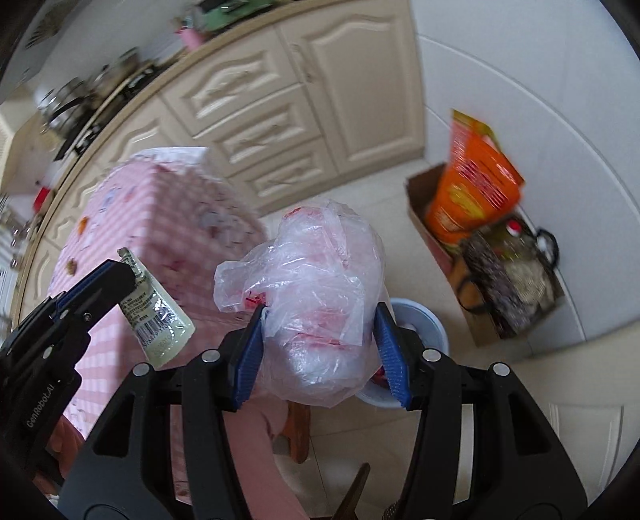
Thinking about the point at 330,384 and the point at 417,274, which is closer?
the point at 330,384

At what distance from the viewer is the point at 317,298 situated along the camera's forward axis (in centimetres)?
10.8

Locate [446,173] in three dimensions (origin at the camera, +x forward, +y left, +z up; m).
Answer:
(0.635, -0.364, 0.214)

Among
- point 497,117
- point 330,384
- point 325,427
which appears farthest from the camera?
point 325,427

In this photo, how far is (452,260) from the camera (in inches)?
25.24

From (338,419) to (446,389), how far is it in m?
0.786

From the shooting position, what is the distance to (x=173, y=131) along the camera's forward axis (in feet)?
2.168

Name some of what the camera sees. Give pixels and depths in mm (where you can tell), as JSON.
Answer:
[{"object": "bunched clear plastic bag", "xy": [316, 296]}, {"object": "cardboard box", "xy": [440, 240]}, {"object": "blue bin", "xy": [424, 320], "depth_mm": 531}, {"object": "orange package", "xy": [476, 188], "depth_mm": 566}]

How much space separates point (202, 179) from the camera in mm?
407

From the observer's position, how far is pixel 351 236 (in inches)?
5.20

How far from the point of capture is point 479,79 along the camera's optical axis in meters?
0.411

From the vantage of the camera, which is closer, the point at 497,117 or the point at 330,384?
the point at 330,384

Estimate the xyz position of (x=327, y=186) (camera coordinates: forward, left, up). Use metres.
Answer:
(1.073, -0.027, 0.264)

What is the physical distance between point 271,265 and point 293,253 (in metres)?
0.013

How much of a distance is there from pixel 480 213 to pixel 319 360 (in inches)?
26.06

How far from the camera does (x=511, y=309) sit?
0.409m

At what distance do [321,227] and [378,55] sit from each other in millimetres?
777

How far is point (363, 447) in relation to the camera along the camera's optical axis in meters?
0.582
